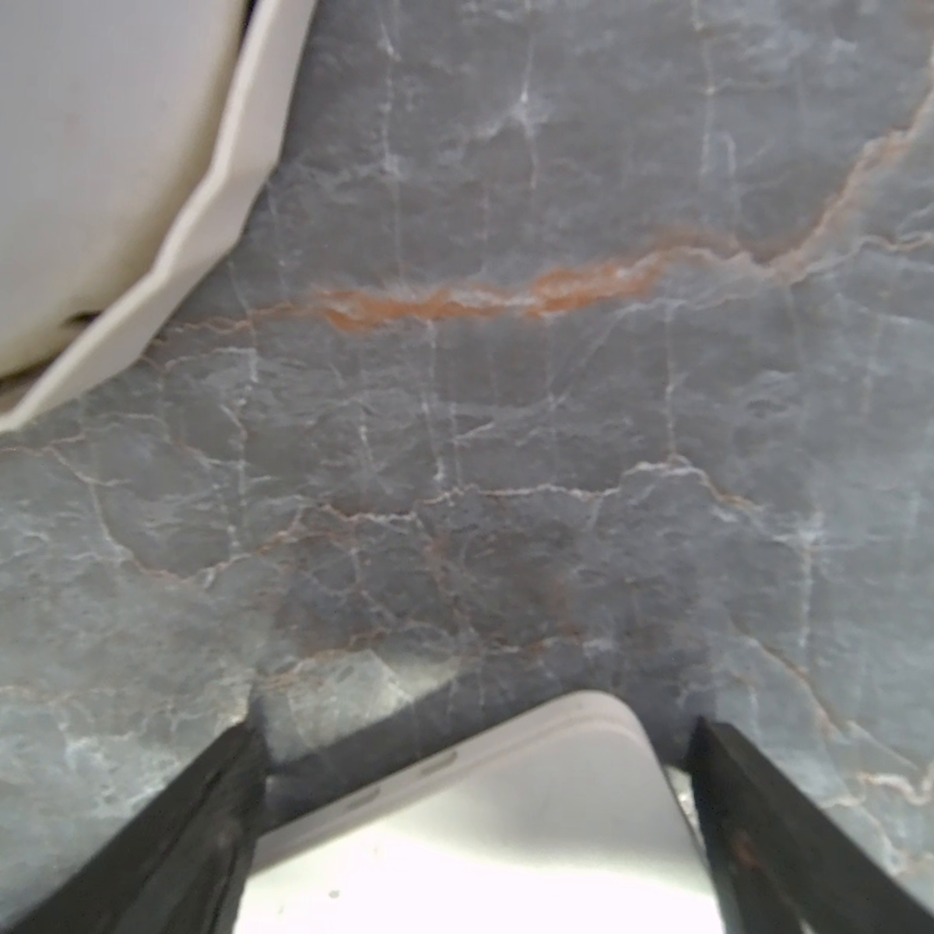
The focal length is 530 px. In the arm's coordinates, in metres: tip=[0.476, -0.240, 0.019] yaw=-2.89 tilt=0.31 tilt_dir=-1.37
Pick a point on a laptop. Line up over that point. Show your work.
Laptop: pixel (465, 858)
Spot straight below the gripper: (468, 757)
Gap right in the picture ≈ 0.000 m
Gap up in the picture ≈ -0.008 m
Picture right, in the arm's axes = (cos(yaw), sin(yaw)) = (cos(-2.89), sin(-2.89)) = (-0.969, -0.249)
Picture up, in the arm's axes = (-sin(yaw), cos(yaw)) = (0.249, -0.969)
Move = gap right × picture right + gap up × picture up = 0.000 × (-0.969, -0.249) + (-0.008) × (0.249, -0.969) = (-0.002, 0.008) m
Target = tip + move = (0.476, -0.240) + (-0.002, 0.008) = (0.474, -0.232) m
Distance to move = √((-0.002)² + 0.008²) = 0.008 m
Lined up to begin with (within 0.02 m)? 0.008 < 0.02, so yes
